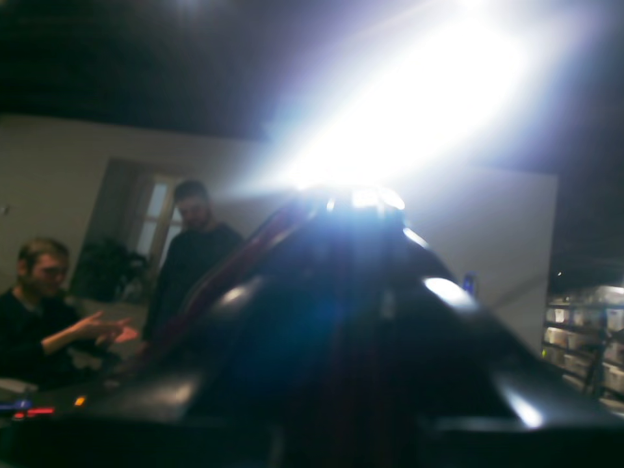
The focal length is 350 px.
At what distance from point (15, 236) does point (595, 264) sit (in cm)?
545.7

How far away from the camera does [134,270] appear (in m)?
3.64

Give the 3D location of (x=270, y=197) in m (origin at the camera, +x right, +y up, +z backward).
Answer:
(-0.399, 0.354, -3.552)

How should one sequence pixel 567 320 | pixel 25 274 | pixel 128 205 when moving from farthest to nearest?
pixel 128 205
pixel 567 320
pixel 25 274

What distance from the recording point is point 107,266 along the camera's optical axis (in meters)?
3.68

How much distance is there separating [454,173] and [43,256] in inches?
108.78

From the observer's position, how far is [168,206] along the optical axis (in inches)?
145.55

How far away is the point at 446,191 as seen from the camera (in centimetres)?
289.4

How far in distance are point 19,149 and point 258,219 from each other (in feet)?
8.56

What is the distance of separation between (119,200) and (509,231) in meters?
3.71

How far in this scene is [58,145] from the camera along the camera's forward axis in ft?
12.82

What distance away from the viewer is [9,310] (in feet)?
5.37

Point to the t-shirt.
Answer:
(188, 264)

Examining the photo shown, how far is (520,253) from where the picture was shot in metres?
2.77

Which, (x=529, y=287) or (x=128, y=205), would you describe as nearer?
(x=529, y=287)

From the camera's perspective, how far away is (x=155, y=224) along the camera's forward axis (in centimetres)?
368.6

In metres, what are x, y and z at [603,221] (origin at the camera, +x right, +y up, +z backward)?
(2.549, 0.106, -2.819)
